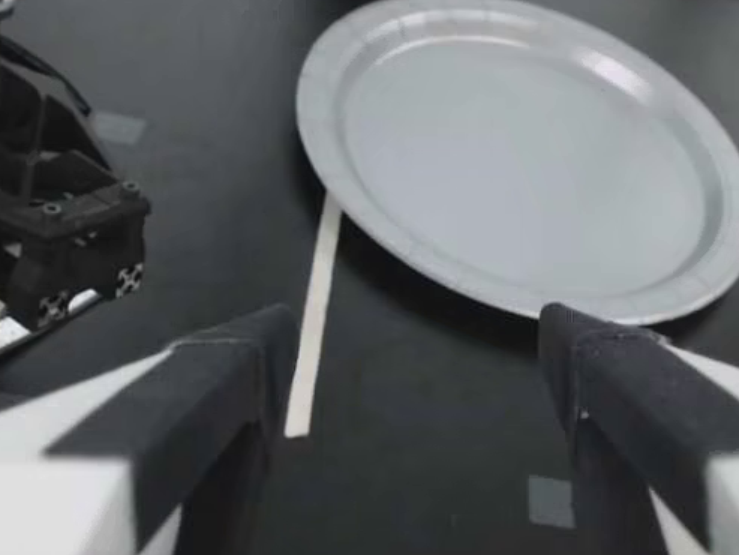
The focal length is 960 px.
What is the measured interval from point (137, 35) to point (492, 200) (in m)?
0.21

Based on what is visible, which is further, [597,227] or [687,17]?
[687,17]

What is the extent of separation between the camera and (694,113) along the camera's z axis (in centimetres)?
56.8

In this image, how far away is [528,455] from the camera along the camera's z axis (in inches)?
15.68

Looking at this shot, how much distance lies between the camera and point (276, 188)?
0.47 meters

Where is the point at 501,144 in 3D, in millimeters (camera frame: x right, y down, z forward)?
(73, -73, 525)

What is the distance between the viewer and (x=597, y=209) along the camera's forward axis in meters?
0.51

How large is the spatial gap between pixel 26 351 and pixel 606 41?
0.40m

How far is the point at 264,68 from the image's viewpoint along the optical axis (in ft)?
1.75

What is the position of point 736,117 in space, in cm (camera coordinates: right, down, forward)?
(23.3, -10.2, 59.4)

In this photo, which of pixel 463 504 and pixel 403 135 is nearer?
pixel 463 504

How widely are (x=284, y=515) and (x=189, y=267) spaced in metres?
0.12

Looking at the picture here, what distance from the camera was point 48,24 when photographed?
520mm

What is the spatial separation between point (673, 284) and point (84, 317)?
0.908 feet

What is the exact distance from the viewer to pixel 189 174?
46.7 cm

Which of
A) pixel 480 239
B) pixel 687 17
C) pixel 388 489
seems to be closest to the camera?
pixel 388 489

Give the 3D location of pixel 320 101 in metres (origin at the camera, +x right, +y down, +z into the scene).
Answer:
(-0.025, -0.092, 0.500)

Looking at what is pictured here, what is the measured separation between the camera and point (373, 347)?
0.42 m

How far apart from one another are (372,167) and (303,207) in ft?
0.15

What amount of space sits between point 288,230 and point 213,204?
37mm

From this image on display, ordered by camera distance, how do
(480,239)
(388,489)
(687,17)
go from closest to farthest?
(388,489) → (480,239) → (687,17)

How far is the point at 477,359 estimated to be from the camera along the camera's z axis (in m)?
0.43
